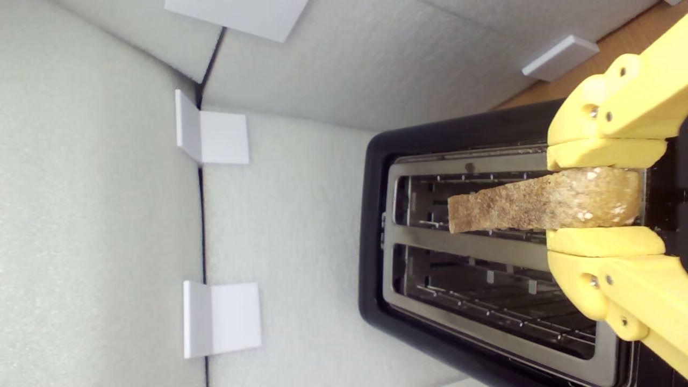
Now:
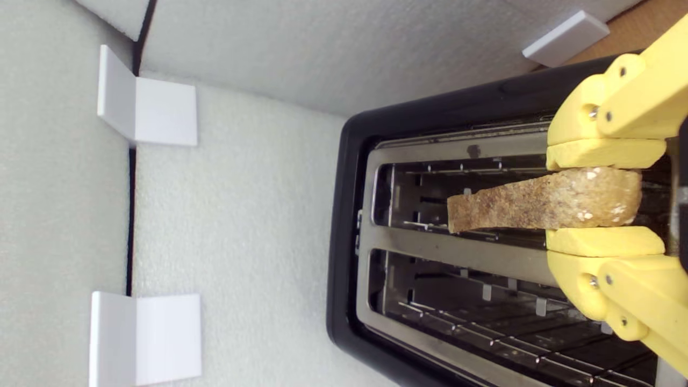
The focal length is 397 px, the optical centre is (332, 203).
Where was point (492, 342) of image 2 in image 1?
[488, 312]
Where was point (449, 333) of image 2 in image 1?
[457, 308]
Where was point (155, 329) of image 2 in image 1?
[226, 310]
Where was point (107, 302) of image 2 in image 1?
[194, 289]
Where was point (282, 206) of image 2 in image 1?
[319, 210]
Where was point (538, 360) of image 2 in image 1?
[522, 324]
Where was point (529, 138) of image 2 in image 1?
[510, 158]
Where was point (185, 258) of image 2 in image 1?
[245, 254]
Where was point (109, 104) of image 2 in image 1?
[185, 136]
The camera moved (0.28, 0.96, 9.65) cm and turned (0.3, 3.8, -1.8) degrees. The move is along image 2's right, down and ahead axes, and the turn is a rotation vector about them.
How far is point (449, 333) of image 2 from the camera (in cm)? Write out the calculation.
Match in image 1: (457, 308)
Lens distortion: small
Without the rotation = (457, 308) rotated by (-0.3, -3.8, 1.8) degrees = (425, 312)
Disparity in x = 425 - 449 = -24 px
Pixels from centre = 425 - 332 = 93 px
Depth = (focal length × move right - pixels from centre × move ahead) / disparity = (397 × 0.28 - 93 × 9.65) / (-24) = (111.16 - 897.45) / (-24) = -786.29 / (-24) = 32.8 cm
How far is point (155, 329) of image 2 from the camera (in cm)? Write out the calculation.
Match in image 1: (226, 310)
Lens distortion: small
Without the rotation = (226, 310) rotated by (-0.3, -3.8, 1.8) degrees = (194, 311)
Disparity in x = 194 - 155 = 39 px
Pixels from centre = 194 - 332 = -138 px
Depth = (focal length × move right - pixels from centre × move ahead) / disparity = (397 × 0.28 - (-138) × 9.65) / 39 = (111.16 - (-1331.7)) / 39 = 1442.86 / 39 = 37.0 cm
